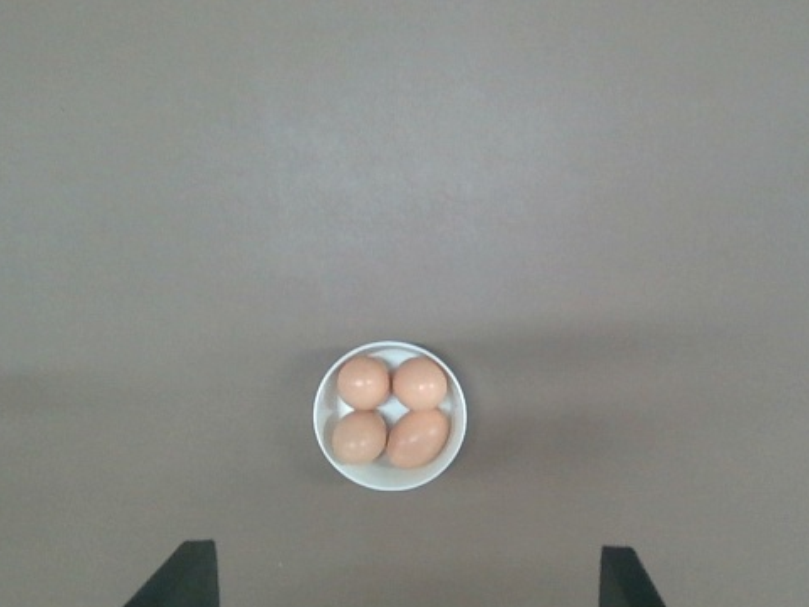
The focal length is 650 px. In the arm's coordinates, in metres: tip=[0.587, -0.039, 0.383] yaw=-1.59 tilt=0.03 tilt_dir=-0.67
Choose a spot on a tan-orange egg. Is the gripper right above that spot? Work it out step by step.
Tan-orange egg: at (422, 385)
Going straight down, the gripper lands at: (432, 359)
Offset right in the image ≈ -0.009 m
Offset up in the image ≈ -0.018 m
Image right, in the arm's axes = (cos(yaw), sin(yaw)) = (cos(-1.59), sin(-1.59)) = (-0.019, -1.000)
Image up, in the arm's axes = (-sin(yaw), cos(yaw)) = (1.000, -0.019)
Move = offset right × image right + offset up × image up = -0.009 × (-0.019, -1.000) + (-0.018) × (1.000, -0.019) = (-0.018, 0.009) m
New position = tip + move = (0.587, -0.039) + (-0.018, 0.009) = (0.569, -0.030) m
Distance to move = √((-0.018)² + 0.009²) = 0.02012 m
Lined up (within 0.02 m)? 0.02012 ≥ 0.02, so no
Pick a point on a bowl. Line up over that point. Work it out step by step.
Bowl: at (376, 474)
Going straight down, the gripper lands at: (432, 359)
Offset right in the image ≈ -0.046 m
Offset up in the image ≈ -0.093 m
Image right, in the arm's axes = (cos(yaw), sin(yaw)) = (cos(-1.59), sin(-1.59)) = (-0.019, -1.000)
Image up, in the arm's axes = (-sin(yaw), cos(yaw)) = (1.000, -0.019)
Move = offset right × image right + offset up × image up = -0.046 × (-0.019, -1.000) + (-0.093) × (1.000, -0.019) = (-0.092, 0.048) m
New position = tip + move = (0.587, -0.039) + (-0.092, 0.048) = (0.495, 0.009) m
Distance to move = √((-0.092)² + 0.048²) = 0.104 m
Already lined up (within 0.02 m)? 0.104 ≥ 0.02, so no
